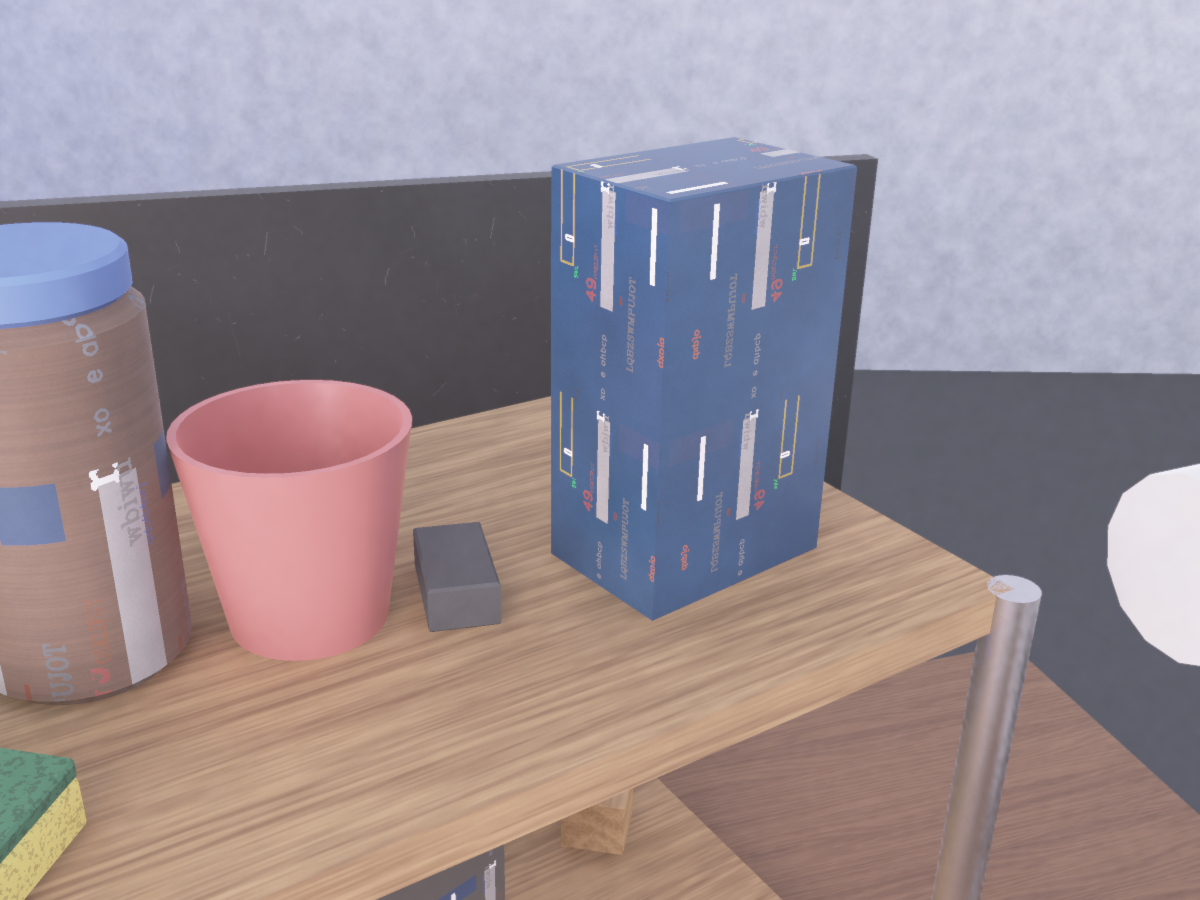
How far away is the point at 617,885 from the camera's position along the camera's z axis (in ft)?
2.251

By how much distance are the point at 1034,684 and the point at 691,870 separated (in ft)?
1.103

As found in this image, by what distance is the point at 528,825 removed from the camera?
382 millimetres

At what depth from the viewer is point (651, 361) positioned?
42.1cm

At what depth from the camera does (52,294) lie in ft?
1.160

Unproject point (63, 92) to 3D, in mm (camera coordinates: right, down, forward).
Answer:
(-1401, -934, 3213)

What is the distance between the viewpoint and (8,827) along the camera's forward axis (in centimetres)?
32.3

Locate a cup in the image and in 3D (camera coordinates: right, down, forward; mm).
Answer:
(297,528), at (-99, 26, 403)

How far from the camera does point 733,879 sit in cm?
69.2

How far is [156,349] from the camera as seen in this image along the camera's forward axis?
93.4cm

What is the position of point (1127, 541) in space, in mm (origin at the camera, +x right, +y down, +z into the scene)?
(231, 40, 540)

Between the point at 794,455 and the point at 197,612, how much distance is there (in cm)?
23.5

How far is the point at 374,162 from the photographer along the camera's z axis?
3.300 m

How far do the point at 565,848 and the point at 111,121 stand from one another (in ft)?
9.973

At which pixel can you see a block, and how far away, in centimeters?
(456,577), 45.3 centimeters

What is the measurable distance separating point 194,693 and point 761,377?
0.747 feet

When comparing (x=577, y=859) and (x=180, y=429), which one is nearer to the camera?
(x=180, y=429)

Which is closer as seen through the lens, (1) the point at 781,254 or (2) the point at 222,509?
(2) the point at 222,509

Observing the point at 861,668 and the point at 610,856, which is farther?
the point at 610,856
